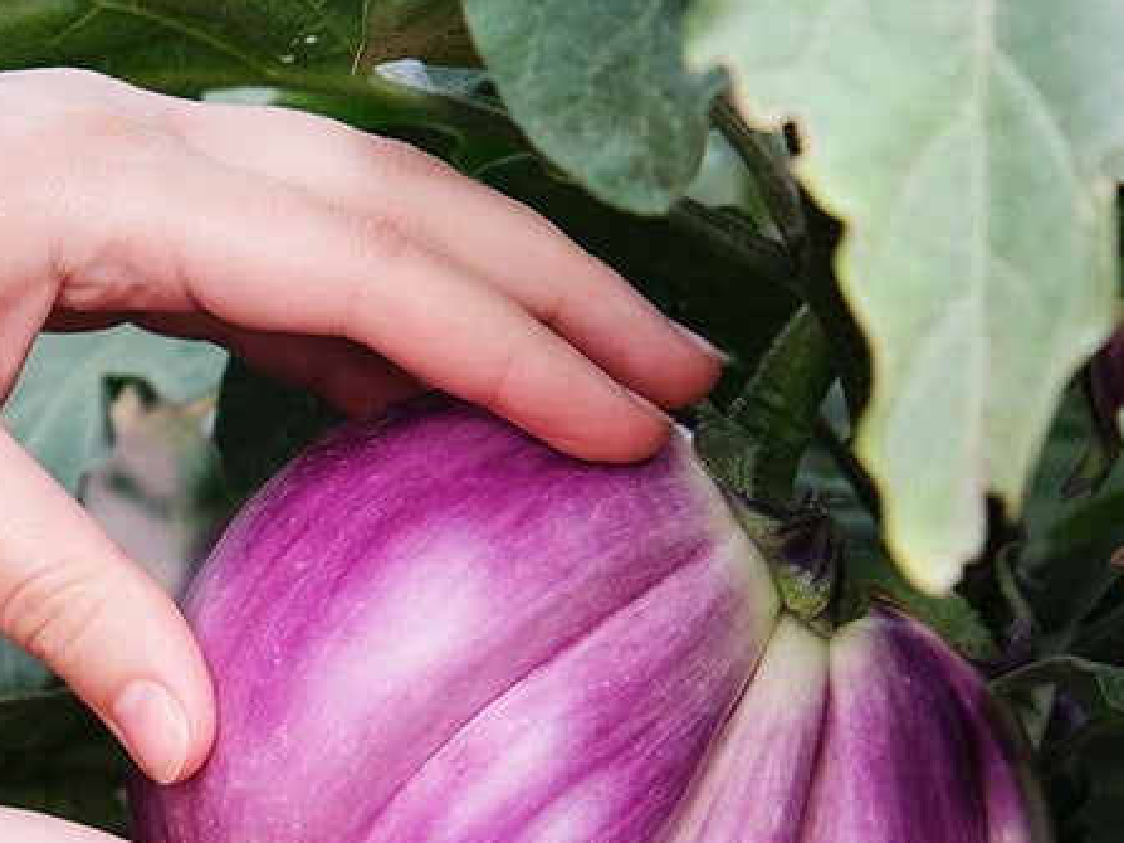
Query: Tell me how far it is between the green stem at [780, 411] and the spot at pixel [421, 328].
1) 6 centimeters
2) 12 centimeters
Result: 1
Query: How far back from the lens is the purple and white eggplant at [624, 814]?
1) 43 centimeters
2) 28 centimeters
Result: 1
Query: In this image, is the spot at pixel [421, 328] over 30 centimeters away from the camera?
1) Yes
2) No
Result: 1
